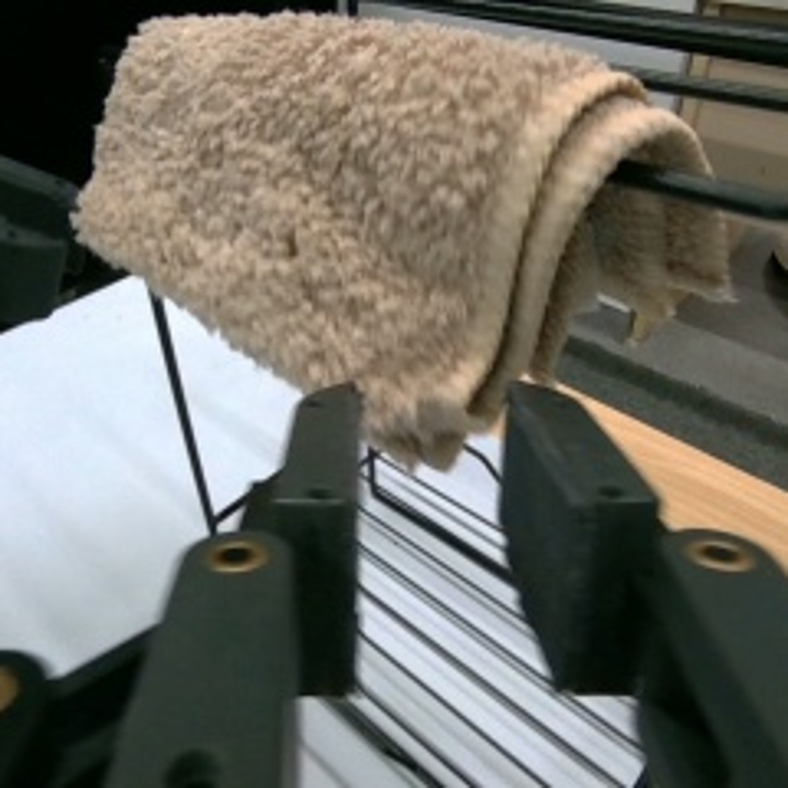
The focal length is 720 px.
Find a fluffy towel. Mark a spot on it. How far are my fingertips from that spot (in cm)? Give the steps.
Where the fingertips would meet: pixel (426, 435), depth ≈ 11.2 cm
Fluffy towel: pixel (349, 192), depth ≈ 13.5 cm
Forward = object depth - fingertip depth = 13.5 - 11.2 = 2.3 cm
Right of the fingertips ≈ -1.3 cm
Down from the fingertips ≈ -4.5 cm
Straight-line distance = √(forward² + right² + down²) = √(2.3² + (-1.3)² + (-4.5)²) = 5.2 cm
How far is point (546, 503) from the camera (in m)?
0.082
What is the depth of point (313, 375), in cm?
14.2
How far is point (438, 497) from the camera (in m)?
0.417
